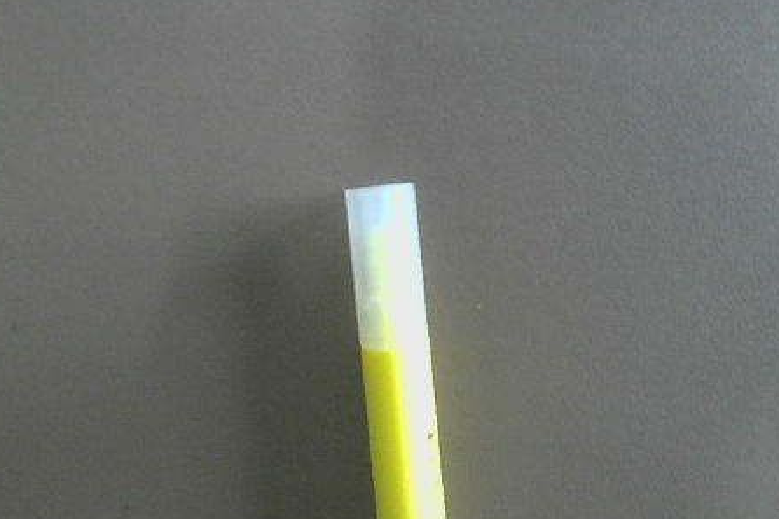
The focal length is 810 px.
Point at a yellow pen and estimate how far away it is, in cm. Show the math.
Position in the image: (383, 224)
Endpoints: (368, 421), (436, 414)
Span in the image = √((436 - 368)² + (421 - 414)²) = 68 px
Actual span ≈ 1.5 cm
Distance from the camera = focal length × actual span / span in the image = 810 × 1.5 / 68 = 17.9 cm
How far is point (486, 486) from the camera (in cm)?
19.0
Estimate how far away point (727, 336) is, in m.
0.191
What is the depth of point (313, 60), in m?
0.184
